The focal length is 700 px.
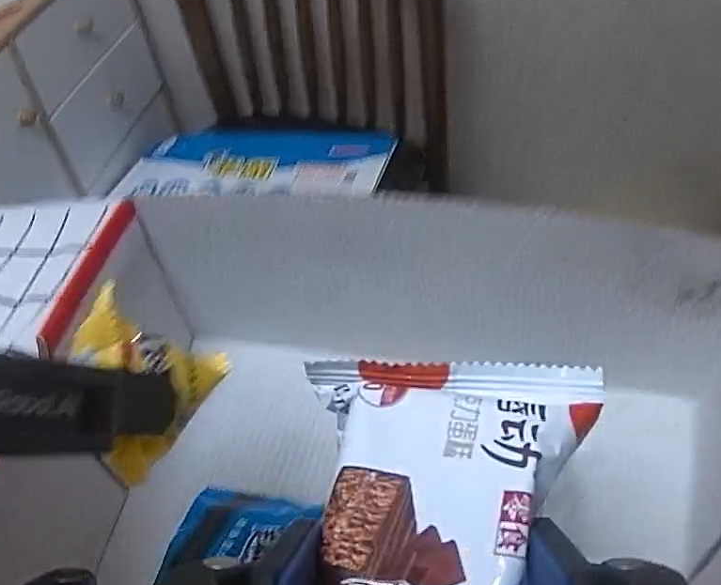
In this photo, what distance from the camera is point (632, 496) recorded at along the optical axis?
0.943 ft

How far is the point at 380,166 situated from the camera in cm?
95.4

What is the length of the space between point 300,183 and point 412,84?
22.8 centimetres

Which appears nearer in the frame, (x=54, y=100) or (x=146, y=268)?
(x=146, y=268)

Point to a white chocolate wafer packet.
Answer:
(451, 482)

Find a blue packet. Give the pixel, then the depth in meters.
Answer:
(240, 529), 0.278 meters

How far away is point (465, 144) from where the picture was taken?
115.6cm

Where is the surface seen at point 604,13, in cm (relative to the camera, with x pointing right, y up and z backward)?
(34.5, 41.7, -92.4)

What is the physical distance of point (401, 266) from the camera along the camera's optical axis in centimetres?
30.6

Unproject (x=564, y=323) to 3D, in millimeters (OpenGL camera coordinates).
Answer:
(91, -13, -303)

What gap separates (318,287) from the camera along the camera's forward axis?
33.2cm

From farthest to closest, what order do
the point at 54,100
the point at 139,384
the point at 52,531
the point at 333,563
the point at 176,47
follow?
the point at 176,47
the point at 54,100
the point at 52,531
the point at 139,384
the point at 333,563

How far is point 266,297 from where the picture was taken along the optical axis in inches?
13.62

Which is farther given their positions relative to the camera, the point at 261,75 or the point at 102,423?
the point at 261,75

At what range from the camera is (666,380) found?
30.9cm

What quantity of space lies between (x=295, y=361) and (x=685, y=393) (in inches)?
7.88

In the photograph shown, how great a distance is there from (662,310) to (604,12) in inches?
31.59

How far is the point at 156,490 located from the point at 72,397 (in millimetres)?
225

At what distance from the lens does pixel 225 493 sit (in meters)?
0.312
